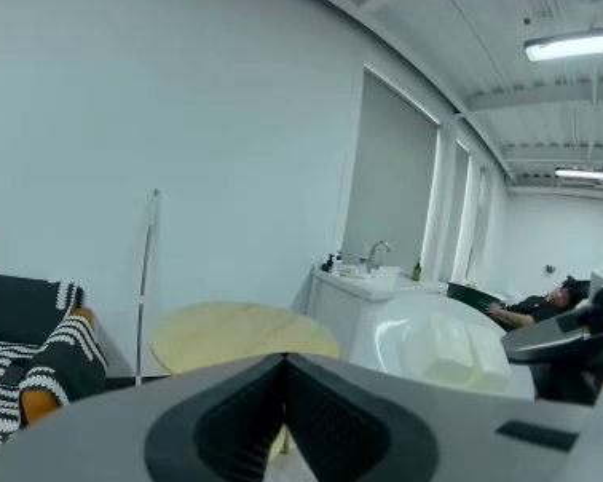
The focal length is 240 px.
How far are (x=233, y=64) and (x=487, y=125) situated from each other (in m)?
3.75

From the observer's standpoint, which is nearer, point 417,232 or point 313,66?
point 313,66

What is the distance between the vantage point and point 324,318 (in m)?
1.53

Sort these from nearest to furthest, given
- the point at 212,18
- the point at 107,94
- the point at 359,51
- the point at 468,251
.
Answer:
the point at 107,94 → the point at 212,18 → the point at 359,51 → the point at 468,251

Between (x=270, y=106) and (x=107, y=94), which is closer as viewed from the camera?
(x=107, y=94)

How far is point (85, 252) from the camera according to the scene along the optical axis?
0.88 metres

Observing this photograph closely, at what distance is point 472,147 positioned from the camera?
126.19 inches

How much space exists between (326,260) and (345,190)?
526 mm

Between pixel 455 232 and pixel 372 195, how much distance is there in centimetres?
214.5

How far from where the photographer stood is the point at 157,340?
56.7cm

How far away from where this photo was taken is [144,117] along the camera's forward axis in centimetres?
94.8

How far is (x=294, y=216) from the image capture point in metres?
1.50

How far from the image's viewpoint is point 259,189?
4.394 feet

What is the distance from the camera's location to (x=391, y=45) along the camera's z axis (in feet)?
5.53

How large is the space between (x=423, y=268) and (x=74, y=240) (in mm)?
3320

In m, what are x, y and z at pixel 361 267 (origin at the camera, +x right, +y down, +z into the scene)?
(0.453, 0.199, 1.798)

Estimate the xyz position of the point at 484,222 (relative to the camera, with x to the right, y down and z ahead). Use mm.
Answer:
(3379, -330, 3903)

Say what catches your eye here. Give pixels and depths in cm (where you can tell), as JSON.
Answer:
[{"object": "plate", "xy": [445, 347]}, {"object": "table", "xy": [240, 334], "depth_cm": 71.6}]
